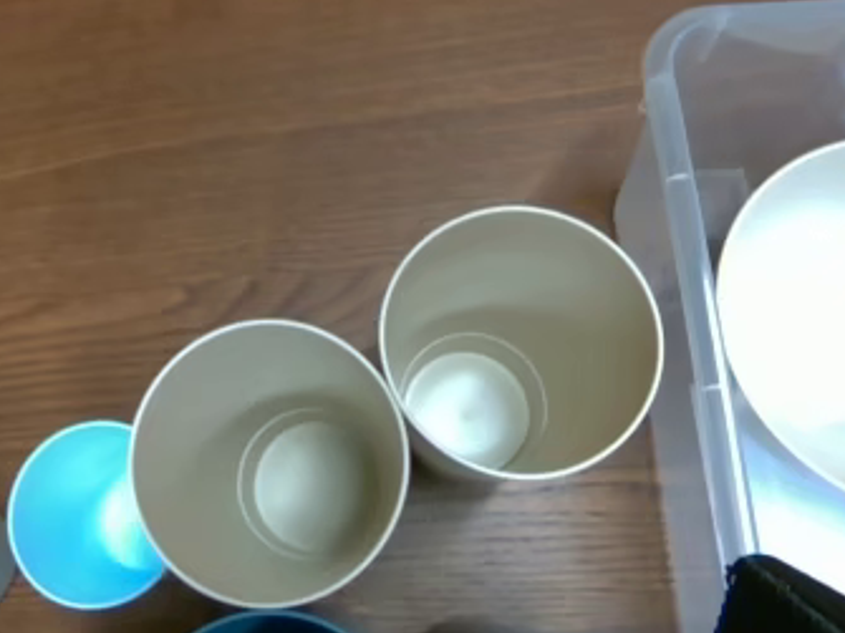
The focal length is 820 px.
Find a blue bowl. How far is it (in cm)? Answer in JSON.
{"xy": [89, 563], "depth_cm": 37.0}
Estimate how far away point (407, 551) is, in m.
0.409
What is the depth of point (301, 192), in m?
0.469
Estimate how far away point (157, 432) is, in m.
0.279
